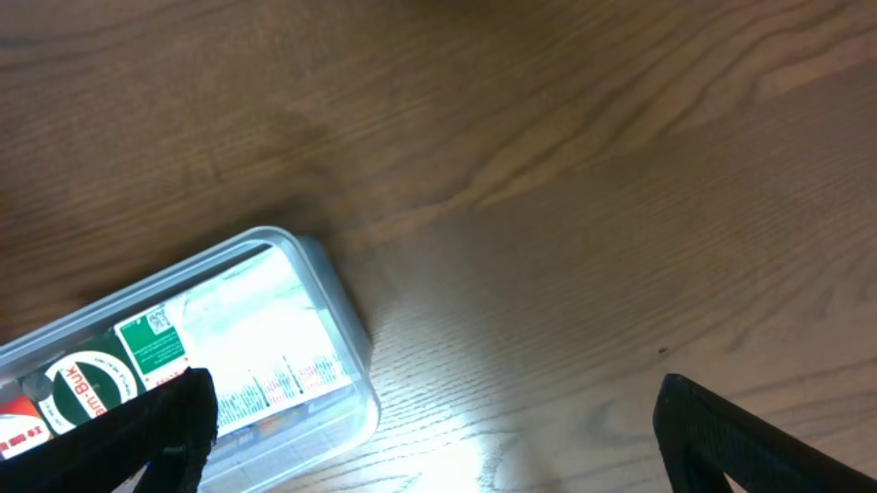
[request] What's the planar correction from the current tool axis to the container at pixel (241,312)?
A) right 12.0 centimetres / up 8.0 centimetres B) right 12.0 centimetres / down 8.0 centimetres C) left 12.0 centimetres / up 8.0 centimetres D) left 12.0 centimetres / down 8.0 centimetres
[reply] D
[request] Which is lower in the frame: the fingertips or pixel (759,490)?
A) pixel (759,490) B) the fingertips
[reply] A
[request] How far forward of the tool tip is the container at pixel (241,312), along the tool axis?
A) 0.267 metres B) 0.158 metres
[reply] B
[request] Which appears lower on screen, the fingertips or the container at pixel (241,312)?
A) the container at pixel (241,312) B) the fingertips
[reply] B
